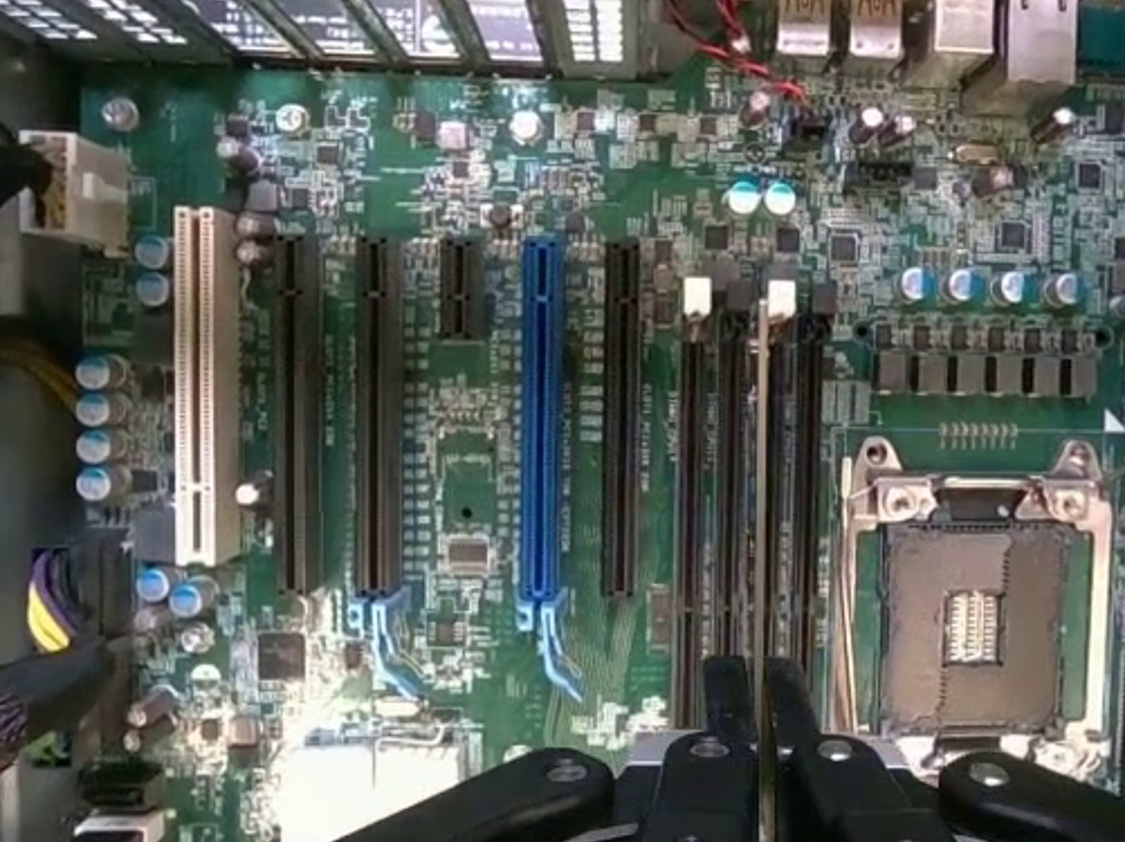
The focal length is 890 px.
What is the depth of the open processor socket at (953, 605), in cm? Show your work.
Real span: about 7.7 cm
Opposite edges: (833, 602), (1109, 609)
Apparent span = sqrt((1109 - 833)^2 + (609 - 602)^2) = 276 px
Depth = focal length * real span / apparent span = 890 * 7.7 / 276 = 24.8 cm
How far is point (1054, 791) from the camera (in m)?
0.097
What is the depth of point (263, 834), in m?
0.228
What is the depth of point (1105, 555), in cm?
24.0
